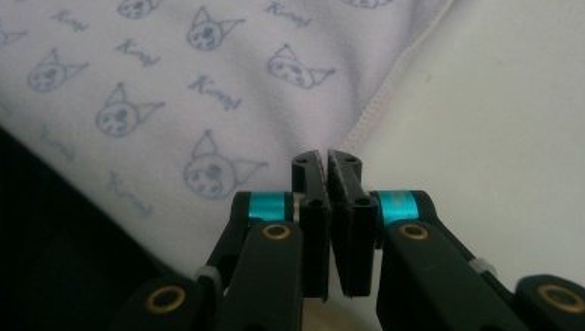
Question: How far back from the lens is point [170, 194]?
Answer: 11.5 cm

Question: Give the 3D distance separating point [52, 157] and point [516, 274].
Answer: 17.3 cm

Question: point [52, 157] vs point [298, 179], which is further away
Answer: point [52, 157]

